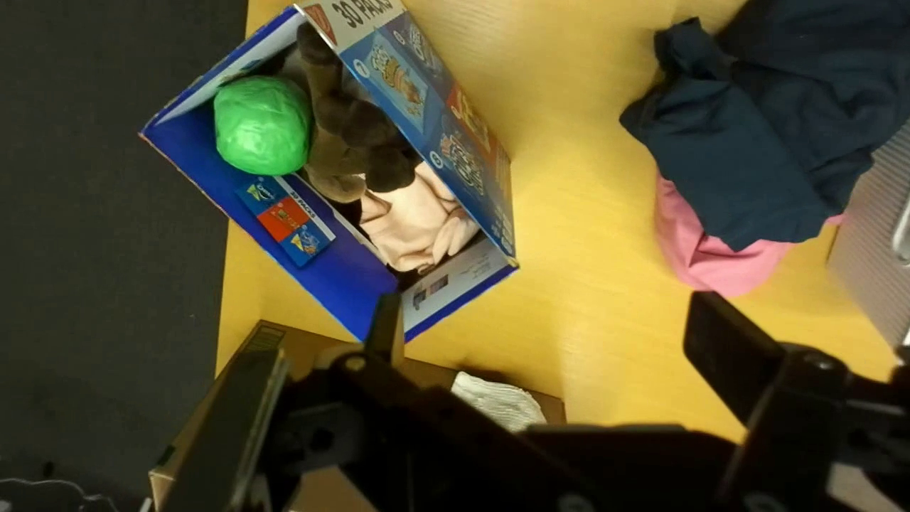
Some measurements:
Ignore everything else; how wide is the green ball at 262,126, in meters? About 0.068 meters.
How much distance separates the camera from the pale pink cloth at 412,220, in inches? About 19.6 inches.
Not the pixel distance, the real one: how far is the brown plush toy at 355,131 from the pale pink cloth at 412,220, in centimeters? About 16.1 centimeters.
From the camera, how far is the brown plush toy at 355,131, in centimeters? About 34.7 centimeters.
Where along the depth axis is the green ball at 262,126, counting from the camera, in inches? About 14.9 inches.
